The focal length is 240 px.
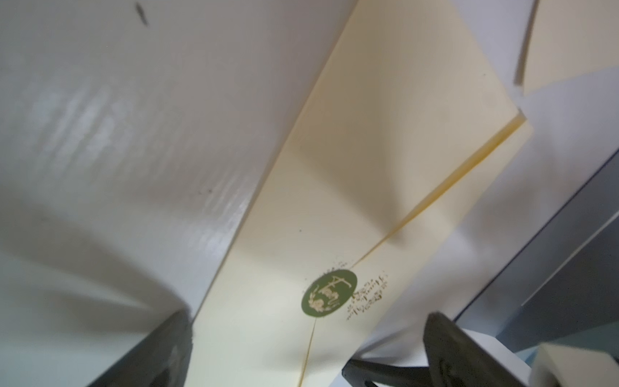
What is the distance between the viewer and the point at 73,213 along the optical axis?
0.222ft

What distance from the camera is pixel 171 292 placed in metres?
0.09

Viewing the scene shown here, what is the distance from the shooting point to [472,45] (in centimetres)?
8.9

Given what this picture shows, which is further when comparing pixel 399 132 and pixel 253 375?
pixel 253 375

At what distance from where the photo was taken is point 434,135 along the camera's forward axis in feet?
0.34

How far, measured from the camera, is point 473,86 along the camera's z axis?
0.321ft

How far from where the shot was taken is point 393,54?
0.08m

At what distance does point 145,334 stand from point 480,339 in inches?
12.70

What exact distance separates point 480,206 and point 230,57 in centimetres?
15.8

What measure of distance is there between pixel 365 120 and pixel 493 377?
79mm

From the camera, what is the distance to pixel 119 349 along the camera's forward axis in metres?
0.10

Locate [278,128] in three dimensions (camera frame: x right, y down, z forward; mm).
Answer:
(-10, -20, 78)

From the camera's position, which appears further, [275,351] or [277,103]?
[275,351]

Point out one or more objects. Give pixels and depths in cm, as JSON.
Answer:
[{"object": "envelope", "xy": [356, 198], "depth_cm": 10.6}]

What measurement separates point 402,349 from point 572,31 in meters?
0.23

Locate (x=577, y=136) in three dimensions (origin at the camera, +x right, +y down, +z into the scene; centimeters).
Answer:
(17.1, -3.4, 15.4)

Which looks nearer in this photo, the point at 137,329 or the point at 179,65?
the point at 179,65

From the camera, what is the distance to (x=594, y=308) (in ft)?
0.72
